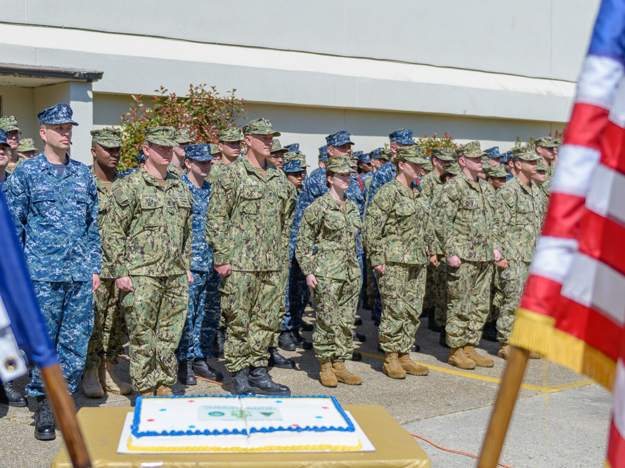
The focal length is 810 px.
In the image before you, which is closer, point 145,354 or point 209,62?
point 145,354

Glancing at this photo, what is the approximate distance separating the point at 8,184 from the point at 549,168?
777 centimetres

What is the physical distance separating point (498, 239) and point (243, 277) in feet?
11.2

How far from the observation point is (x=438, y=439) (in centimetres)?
589

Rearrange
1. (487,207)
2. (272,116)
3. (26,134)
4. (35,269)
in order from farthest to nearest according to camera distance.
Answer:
(272,116), (26,134), (487,207), (35,269)

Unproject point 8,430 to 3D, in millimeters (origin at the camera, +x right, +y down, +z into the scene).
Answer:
(-2232, 1443, 5819)

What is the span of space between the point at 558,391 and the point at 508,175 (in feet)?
15.0

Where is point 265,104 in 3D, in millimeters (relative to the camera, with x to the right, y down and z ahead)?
(-912, -2534, 15740)

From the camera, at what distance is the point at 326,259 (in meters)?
7.31

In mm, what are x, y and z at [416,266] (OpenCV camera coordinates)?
(1014, 318, 7937)

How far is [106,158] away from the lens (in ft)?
23.4

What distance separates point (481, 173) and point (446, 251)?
2201 mm

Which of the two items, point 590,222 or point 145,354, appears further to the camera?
point 145,354

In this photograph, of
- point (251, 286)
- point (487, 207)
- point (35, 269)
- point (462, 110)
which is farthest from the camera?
point (462, 110)

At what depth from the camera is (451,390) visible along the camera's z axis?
24.4ft

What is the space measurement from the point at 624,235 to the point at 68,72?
11274 millimetres

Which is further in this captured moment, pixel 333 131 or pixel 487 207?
pixel 333 131

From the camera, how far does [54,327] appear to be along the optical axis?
5.83 meters

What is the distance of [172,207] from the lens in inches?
253

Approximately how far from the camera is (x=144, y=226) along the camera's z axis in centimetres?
625

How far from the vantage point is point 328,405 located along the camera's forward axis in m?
3.84

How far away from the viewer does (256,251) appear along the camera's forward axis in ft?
22.6

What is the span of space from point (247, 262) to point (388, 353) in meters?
1.90
